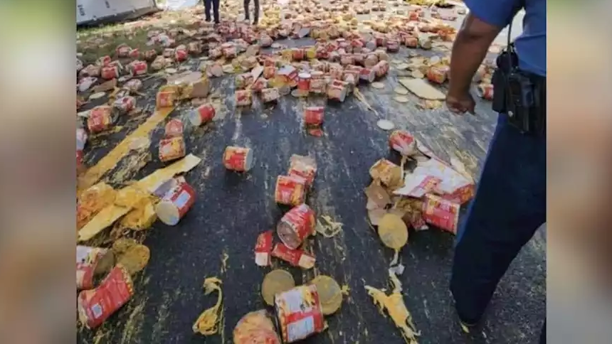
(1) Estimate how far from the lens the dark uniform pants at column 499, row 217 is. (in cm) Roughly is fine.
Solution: 221
